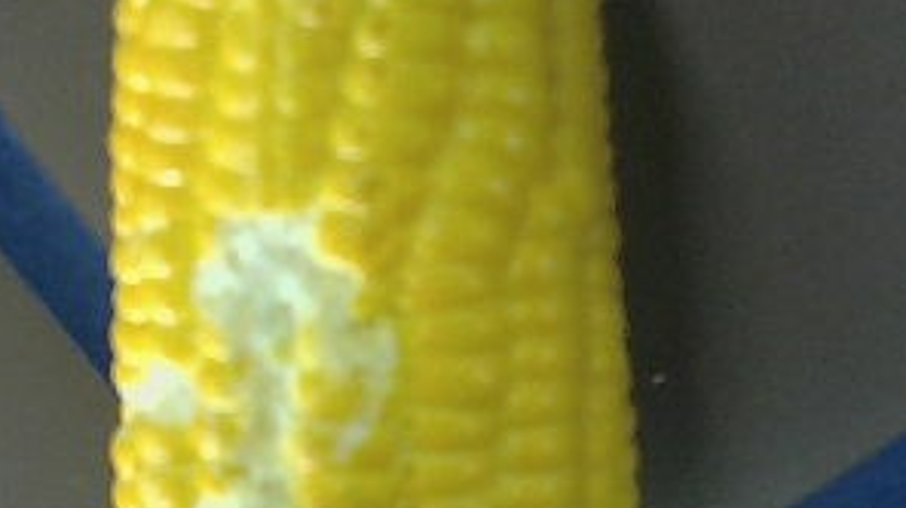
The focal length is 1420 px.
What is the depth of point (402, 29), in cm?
11.1
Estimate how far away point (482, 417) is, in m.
0.118
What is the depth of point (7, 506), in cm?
16.6
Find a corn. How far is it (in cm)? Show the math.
Location: (374, 503)
Edge pixels: (116, 360), (621, 355)
Size in pixels = √((621 - 116)² + (360 - 355)²) = 505 px
Physical size ≈ 4.4 cm
Distance from the camera = focal length · physical size / size in pixels = 1420 · 4.4 / 505 = 12.4 cm
